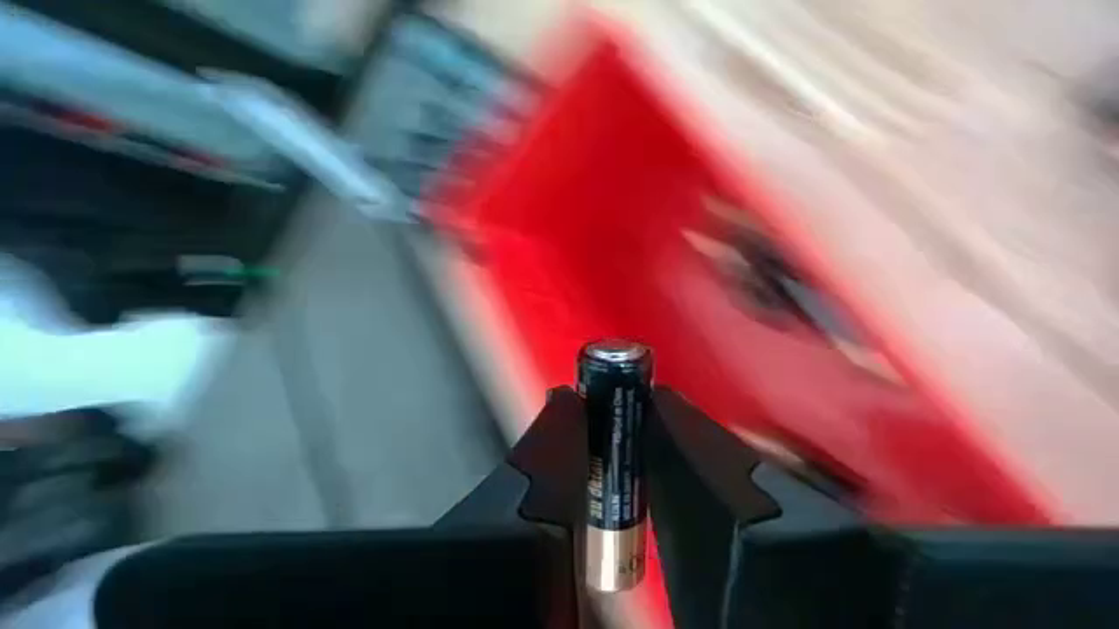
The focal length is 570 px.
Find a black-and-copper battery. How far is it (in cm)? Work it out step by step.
Pixel: (616, 360)
Endpoints: (614, 341), (614, 591)
Size in the image = 591 - 341 = 250 px
Physical size ≈ 4.5 cm
Depth = focal length × physical size / size in the image = 570 × 4.5 / 250 = 10.3 cm
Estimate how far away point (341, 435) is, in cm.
116.4
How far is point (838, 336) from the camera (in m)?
0.230
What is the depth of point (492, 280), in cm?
24.1
